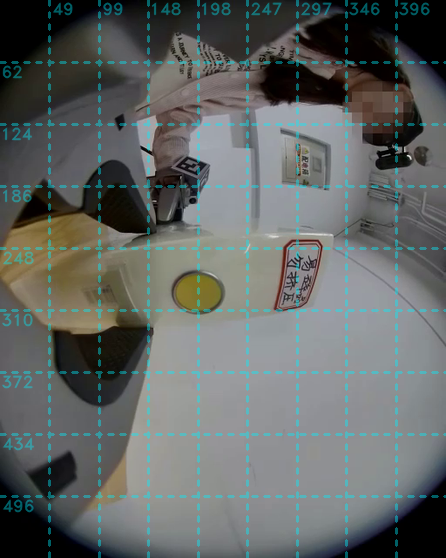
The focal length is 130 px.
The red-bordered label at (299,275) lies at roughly 0.093 meters from the camera.
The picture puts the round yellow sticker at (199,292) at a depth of 0.090 meters.
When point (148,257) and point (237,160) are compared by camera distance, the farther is point (237,160).
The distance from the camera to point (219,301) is 0.094 meters.
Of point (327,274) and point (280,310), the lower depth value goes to point (280,310).
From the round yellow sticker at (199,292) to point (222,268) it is 0.023 meters.
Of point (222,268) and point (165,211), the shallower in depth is point (222,268).
